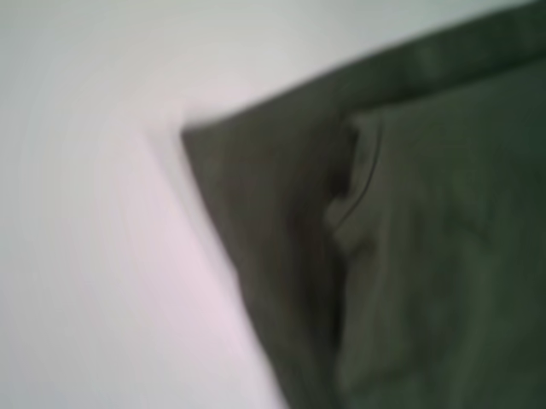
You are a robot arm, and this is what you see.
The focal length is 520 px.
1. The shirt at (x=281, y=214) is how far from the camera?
That's 26.0 centimetres.
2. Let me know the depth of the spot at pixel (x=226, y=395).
The spot at pixel (x=226, y=395) sits about 24.5 centimetres away.
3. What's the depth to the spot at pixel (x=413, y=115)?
Looks like 26.0 centimetres.
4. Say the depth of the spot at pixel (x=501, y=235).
Maybe 27.9 centimetres.
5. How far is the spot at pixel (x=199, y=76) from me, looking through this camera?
About 25.9 centimetres.
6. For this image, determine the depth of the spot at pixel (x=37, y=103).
Roughly 23.9 centimetres.
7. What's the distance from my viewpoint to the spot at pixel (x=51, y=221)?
Approximately 23.5 centimetres.
